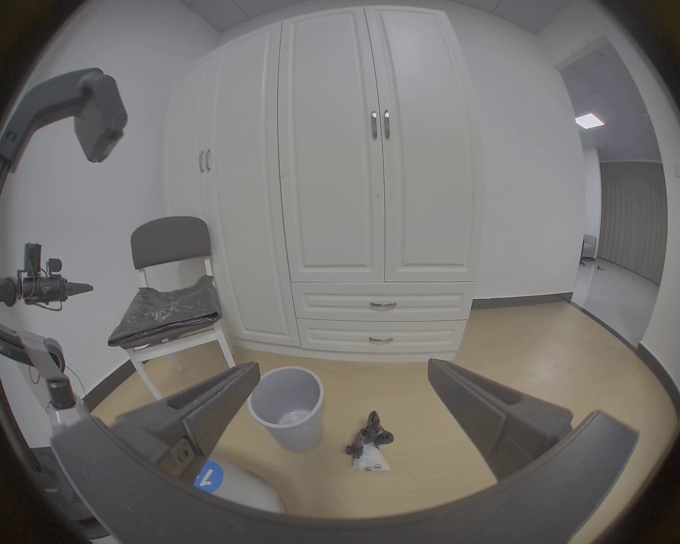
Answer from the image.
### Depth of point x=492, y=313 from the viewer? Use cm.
approx. 116.0 centimeters

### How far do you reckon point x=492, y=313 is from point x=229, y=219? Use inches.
approx. 72.2 inches

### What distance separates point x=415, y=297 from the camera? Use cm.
approx. 72.5 centimeters

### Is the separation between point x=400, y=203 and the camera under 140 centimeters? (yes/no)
yes

